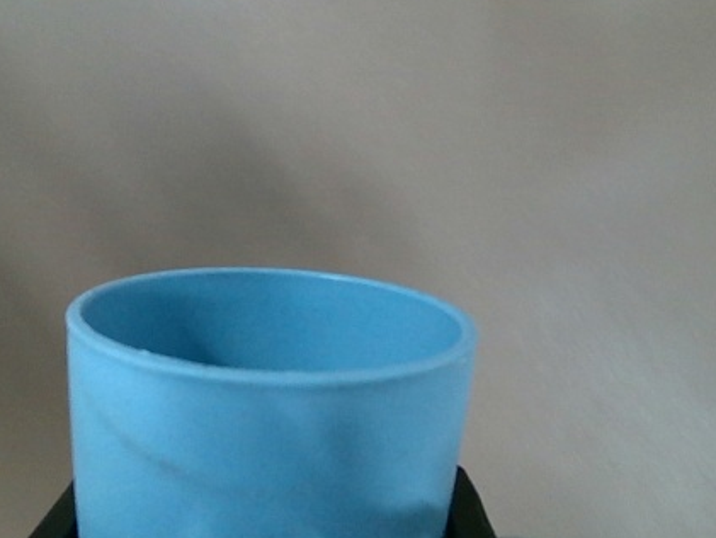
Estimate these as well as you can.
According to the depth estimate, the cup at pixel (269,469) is ninety-seven millimetres from the camera.
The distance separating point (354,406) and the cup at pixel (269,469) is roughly fifteen millimetres.
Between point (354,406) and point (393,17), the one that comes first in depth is point (354,406).
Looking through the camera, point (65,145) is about three hundred ninety-six millimetres away.
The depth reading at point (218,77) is three hundred eighty-six millimetres.
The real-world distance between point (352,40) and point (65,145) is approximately one hundred eighty-nine millimetres.
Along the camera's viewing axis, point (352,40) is three hundred seventy-seven millimetres out.
